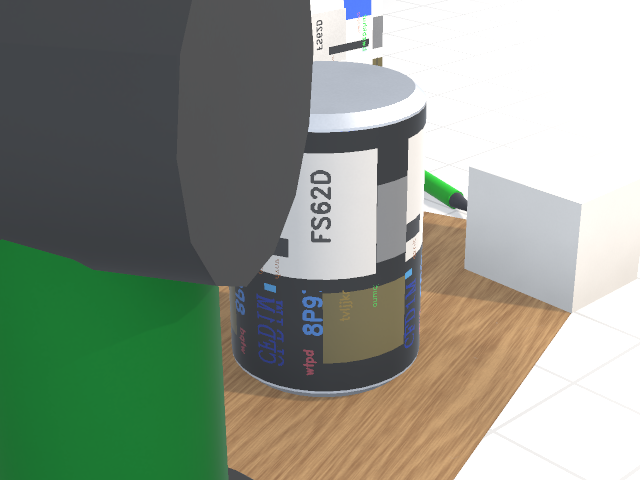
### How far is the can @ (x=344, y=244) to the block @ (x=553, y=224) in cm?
12.1 centimeters.

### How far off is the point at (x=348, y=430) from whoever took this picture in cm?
40.5 centimeters.

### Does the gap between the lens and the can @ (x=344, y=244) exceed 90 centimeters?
No.

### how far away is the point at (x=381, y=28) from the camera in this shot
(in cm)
59.1 centimeters.

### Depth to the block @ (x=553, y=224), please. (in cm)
47.7 centimeters.

